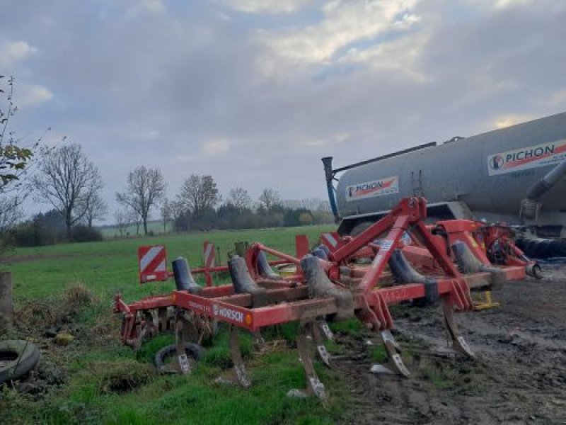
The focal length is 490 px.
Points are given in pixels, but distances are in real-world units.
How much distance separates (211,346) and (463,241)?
9.50 ft

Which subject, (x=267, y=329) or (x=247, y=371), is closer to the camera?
(x=247, y=371)

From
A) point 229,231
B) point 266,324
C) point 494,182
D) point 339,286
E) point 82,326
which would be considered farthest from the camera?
point 229,231

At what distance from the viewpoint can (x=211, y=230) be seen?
6350cm

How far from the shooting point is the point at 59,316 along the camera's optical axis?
23.7ft

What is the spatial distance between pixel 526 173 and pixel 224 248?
16824 mm

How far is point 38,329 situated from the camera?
6.59 metres

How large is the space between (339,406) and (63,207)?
2306 inches

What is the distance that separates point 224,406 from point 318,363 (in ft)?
3.98

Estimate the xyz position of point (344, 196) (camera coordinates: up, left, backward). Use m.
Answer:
(0.45, -1.75, -13.93)

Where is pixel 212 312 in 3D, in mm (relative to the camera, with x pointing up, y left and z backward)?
(-796, 564, -3938)

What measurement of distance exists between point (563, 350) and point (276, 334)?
2966 mm

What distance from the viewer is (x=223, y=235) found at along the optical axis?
160 ft

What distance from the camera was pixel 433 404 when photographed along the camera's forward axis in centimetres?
358

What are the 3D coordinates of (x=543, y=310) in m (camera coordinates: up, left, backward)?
(-1.27, -3.39, -6.39)

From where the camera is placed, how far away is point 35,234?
154 feet

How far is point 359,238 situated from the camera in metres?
4.43

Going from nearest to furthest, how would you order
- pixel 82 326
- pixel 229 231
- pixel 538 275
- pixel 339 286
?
pixel 339 286 < pixel 538 275 < pixel 82 326 < pixel 229 231

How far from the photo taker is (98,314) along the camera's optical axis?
7.48 metres

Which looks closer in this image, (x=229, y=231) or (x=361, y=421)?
(x=361, y=421)

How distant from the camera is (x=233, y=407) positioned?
358cm

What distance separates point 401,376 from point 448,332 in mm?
844

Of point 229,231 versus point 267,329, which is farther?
point 229,231
